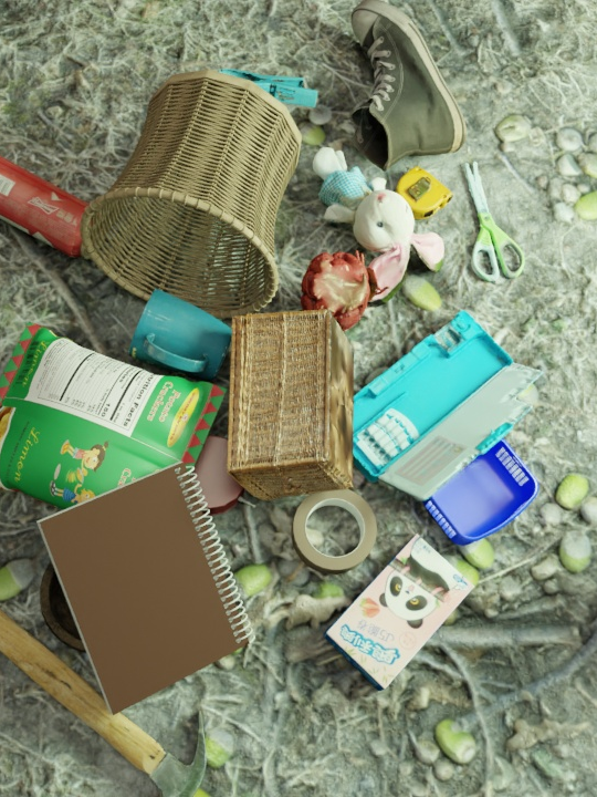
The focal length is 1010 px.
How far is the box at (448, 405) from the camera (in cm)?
117.2
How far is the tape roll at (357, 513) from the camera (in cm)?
113.7
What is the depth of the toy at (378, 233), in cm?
123.6
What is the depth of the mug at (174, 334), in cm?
115.8
